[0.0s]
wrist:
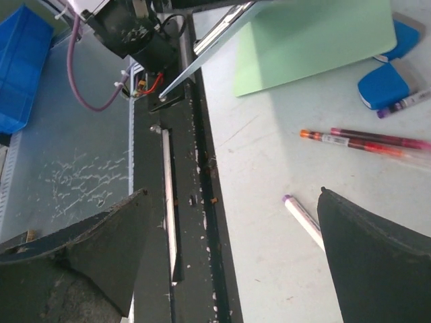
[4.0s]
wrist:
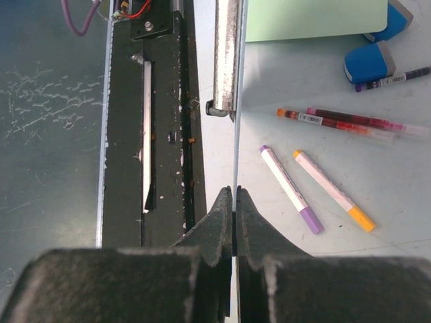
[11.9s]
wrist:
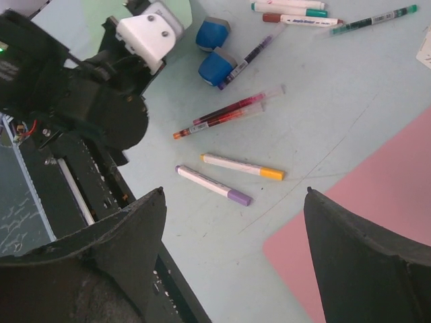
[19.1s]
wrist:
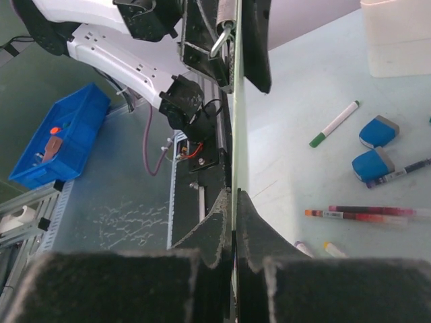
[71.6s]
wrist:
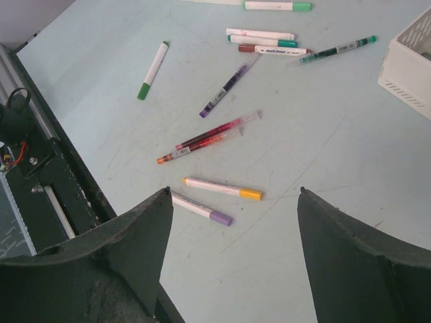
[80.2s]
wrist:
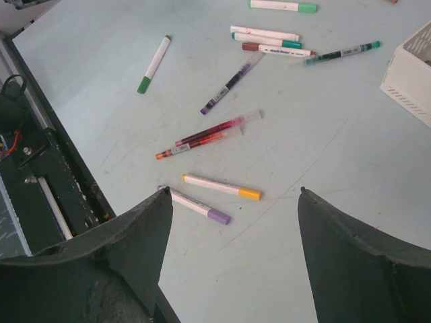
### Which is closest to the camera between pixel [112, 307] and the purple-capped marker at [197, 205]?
pixel [112, 307]

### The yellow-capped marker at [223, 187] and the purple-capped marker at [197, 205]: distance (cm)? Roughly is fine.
5 cm

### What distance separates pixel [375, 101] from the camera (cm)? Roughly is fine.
40 cm

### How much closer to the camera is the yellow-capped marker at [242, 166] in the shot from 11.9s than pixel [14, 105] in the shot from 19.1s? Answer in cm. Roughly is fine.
117 cm

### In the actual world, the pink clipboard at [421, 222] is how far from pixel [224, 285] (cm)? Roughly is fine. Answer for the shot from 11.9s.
25 cm

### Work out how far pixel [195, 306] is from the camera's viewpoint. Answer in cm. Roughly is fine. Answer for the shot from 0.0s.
34 cm

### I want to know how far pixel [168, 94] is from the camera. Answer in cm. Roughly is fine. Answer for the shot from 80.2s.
51 cm

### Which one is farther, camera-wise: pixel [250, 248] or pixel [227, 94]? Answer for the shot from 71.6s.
pixel [227, 94]

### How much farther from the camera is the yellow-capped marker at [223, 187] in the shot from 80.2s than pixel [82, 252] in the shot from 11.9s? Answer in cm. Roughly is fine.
35 cm

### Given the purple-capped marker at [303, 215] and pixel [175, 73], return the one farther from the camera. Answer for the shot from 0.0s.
pixel [175, 73]

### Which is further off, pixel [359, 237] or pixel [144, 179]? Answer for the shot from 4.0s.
pixel [144, 179]

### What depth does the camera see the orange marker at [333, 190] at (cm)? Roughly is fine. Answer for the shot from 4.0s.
32 cm

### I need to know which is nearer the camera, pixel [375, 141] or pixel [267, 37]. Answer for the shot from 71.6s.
pixel [375, 141]

